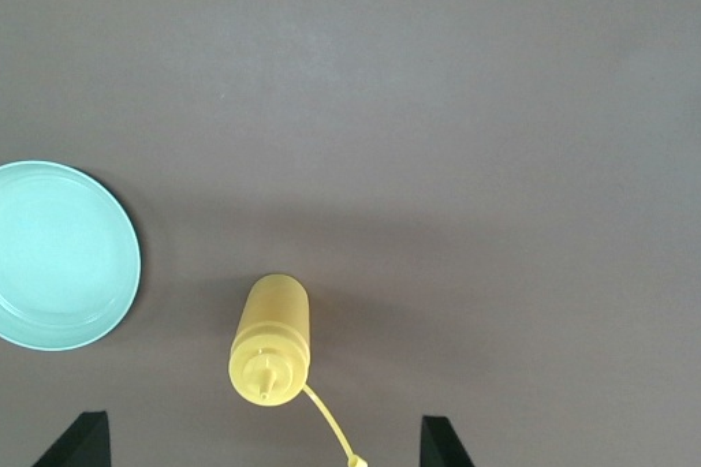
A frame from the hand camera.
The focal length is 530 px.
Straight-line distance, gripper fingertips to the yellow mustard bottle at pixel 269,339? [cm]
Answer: 24.1
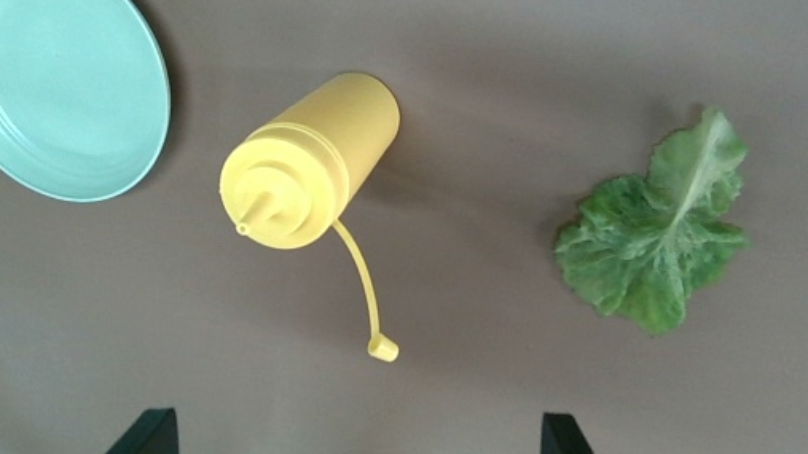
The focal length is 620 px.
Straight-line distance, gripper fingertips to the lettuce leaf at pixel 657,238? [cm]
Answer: 32.9
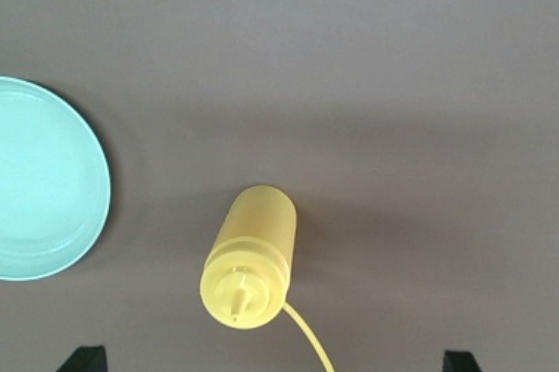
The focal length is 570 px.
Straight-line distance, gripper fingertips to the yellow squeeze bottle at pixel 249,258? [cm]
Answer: 23.9
